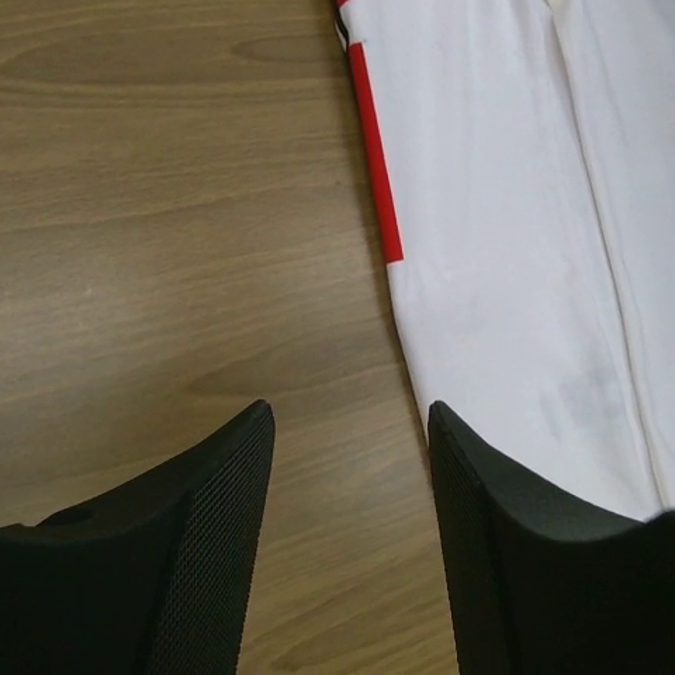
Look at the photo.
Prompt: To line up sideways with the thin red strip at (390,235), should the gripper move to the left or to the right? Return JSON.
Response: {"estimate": "right"}

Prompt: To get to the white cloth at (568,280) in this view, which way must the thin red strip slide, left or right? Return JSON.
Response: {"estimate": "right"}

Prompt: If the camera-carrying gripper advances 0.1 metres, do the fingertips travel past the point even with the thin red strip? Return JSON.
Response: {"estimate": false}

